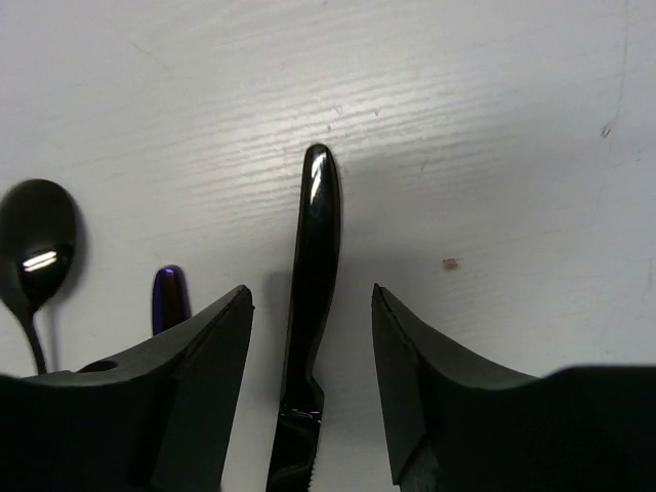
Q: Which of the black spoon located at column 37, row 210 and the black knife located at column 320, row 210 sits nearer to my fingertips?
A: The black knife.
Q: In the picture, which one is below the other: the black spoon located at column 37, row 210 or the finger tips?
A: The finger tips.
